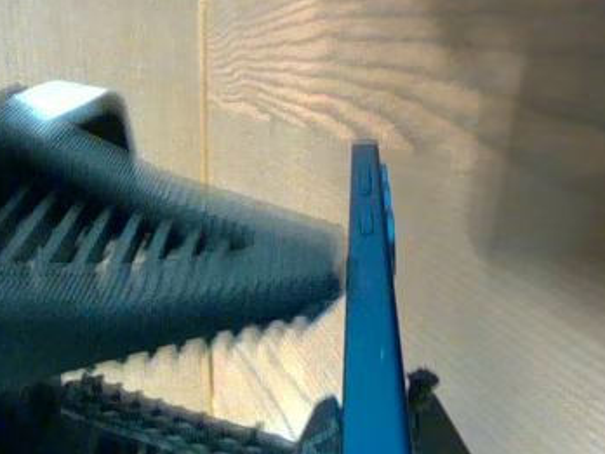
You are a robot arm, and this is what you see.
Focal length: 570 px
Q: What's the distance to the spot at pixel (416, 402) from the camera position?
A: approx. 0.086 meters
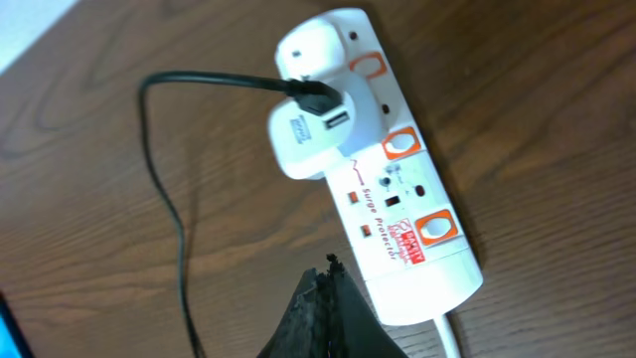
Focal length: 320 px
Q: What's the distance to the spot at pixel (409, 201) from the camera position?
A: approx. 0.193 meters
